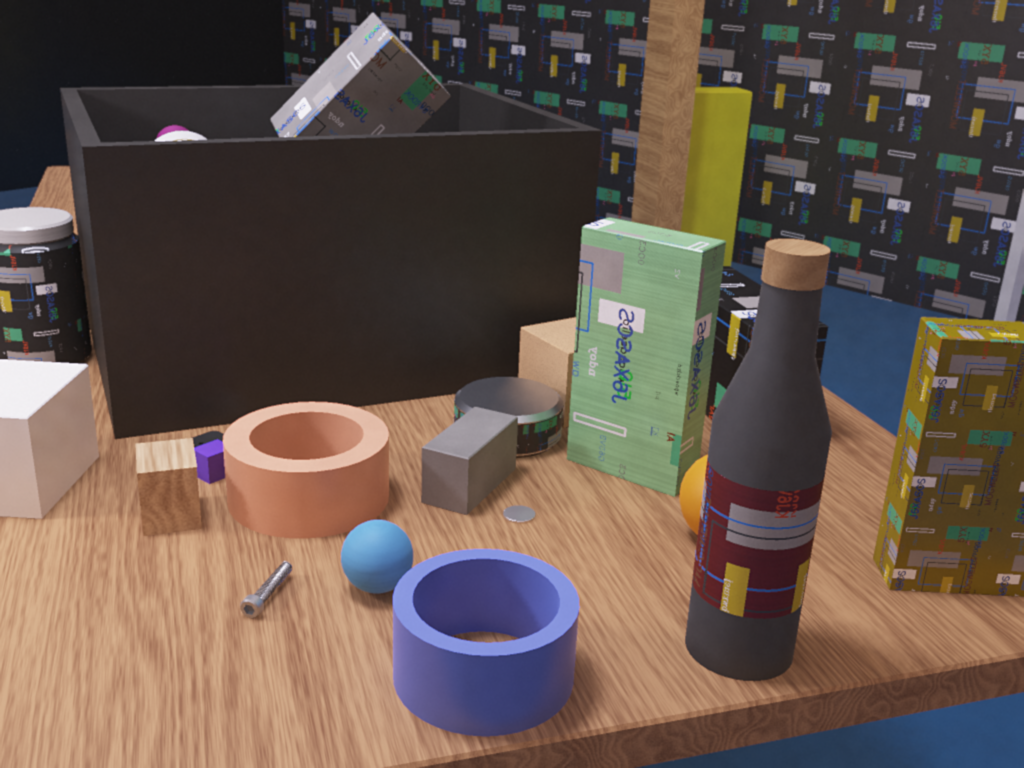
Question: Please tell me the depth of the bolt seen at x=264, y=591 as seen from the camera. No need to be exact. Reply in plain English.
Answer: I'd say 24 inches.

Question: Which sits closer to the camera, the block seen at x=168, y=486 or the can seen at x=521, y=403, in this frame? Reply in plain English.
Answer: The block is nearer the lens.

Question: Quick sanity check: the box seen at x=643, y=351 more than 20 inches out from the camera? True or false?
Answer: true

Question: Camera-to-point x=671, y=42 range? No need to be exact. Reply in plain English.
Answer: It's about 102 inches away.

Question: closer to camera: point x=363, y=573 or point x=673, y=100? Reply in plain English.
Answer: Point x=363, y=573 sits closer.

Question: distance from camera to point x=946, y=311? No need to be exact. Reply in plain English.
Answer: It's roughly 124 inches from the lens.

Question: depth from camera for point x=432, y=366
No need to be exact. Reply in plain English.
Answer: 35 inches or so.

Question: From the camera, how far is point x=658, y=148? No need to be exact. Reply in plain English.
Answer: 107 inches.

